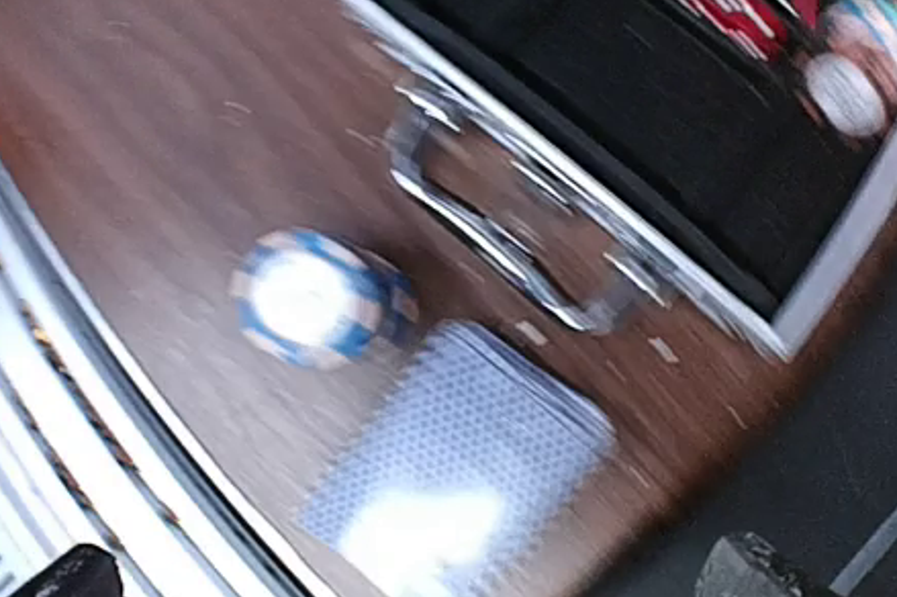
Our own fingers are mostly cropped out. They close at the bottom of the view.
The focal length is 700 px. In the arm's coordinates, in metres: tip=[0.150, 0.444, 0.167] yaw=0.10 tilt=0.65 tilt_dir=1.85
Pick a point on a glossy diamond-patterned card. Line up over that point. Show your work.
Glossy diamond-patterned card: at (483, 444)
Going straight down, the gripper lands at: (464, 478)
Gap right in the image ~ 0.006 m
Gap up in the image ~ 0.011 m
Image right, in the arm's axes = (cos(yaw), sin(yaw)) = (cos(0.10), sin(0.10)) = (0.995, 0.100)
Image up, in the arm's axes = (-sin(yaw), cos(yaw)) = (-0.100, 0.995)
Move = gap right * image right + gap up * image up = 0.006 * (0.995, 0.100) + 0.011 * (-0.100, 0.995) = (0.005, 0.012) m
New position = tip + move = (0.150, 0.444) + (0.005, 0.012) = (0.155, 0.456) m
Distance to move = sqrt(0.005**2 + 0.012**2) = 0.013 m
Already lined up (within 0.02 m)? 0.013 < 0.02, so yes
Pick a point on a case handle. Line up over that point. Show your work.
Case handle: at (428, 113)
Going straight down, the gripper lands at: (464, 478)
Gap right in the image ~ -0.010 m
Gap up in the image ~ 0.128 m
Image right, in the arm's axes = (cos(yaw), sin(yaw)) = (cos(0.10), sin(0.10)) = (0.995, 0.100)
Image up, in the arm's axes = (-sin(yaw), cos(yaw)) = (-0.100, 0.995)
Move = gap right * image right + gap up * image up = -0.010 * (0.995, 0.100) + 0.128 * (-0.100, 0.995) = (-0.023, 0.126) m
New position = tip + move = (0.150, 0.444) + (-0.023, 0.126) = (0.127, 0.570) m
Distance to move = sqrt((-0.023)**2 + 0.126**2) = 0.128 m
Already lined up (within 0.02 m)? 0.128 >= 0.02, so no
